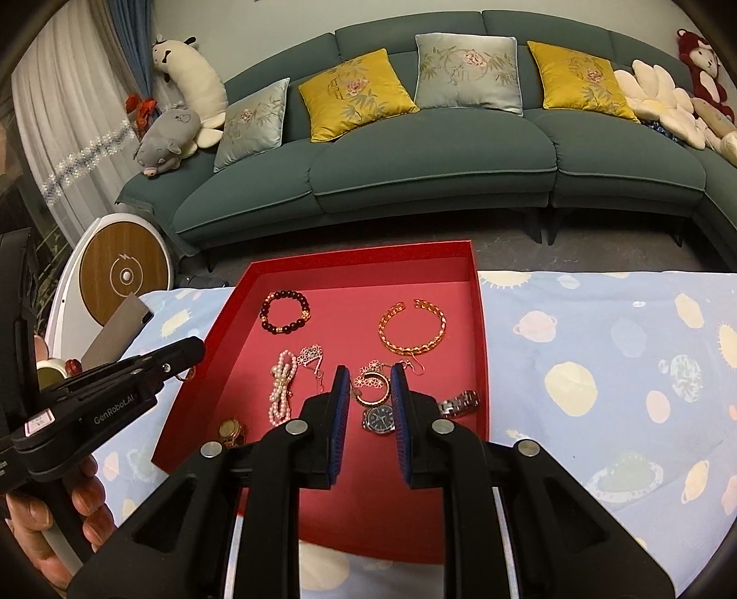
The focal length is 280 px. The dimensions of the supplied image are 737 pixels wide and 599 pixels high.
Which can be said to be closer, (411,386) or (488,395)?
(488,395)

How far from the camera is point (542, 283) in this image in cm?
23.7

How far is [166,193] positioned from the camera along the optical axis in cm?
95.2

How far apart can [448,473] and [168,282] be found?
52.28 inches

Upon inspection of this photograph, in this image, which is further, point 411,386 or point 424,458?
point 411,386

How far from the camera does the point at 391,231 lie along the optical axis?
41.54 inches

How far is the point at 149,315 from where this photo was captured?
393 mm

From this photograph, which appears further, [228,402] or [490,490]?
[228,402]

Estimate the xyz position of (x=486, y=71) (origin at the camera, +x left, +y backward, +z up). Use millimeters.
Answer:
(-419, -702, 813)

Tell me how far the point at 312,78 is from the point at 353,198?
2.415ft

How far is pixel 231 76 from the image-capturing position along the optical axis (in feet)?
3.677

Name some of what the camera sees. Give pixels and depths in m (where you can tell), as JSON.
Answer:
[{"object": "gold hoop earring", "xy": [372, 386]}, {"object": "pearl strand", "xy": [282, 392]}, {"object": "gold watch", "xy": [233, 431], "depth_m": 0.205}, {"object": "pale blue cloth", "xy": [599, 369], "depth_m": 0.164}]

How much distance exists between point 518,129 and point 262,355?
809 mm

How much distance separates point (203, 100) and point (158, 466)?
1775 mm

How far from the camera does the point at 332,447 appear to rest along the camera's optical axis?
7.3 centimetres

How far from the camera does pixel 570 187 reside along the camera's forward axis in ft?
1.903

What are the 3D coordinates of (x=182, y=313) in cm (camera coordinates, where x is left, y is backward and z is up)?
(28.6, -36.7, -2.2)

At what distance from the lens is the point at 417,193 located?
2.318ft
